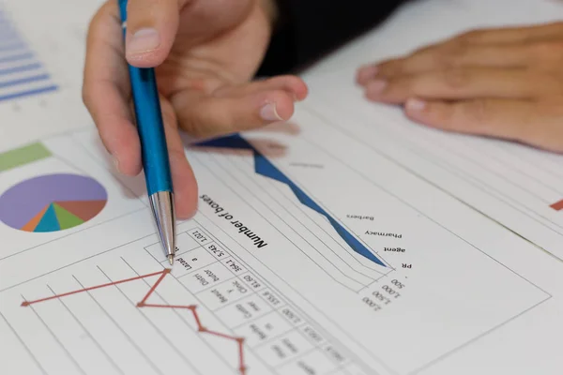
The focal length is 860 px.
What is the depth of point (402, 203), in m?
0.34
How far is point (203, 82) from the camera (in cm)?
40.9
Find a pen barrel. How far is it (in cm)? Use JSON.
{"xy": [150, 130], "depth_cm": 33.4}
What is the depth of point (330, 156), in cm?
37.6
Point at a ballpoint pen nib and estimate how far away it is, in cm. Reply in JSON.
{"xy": [165, 221], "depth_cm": 31.4}
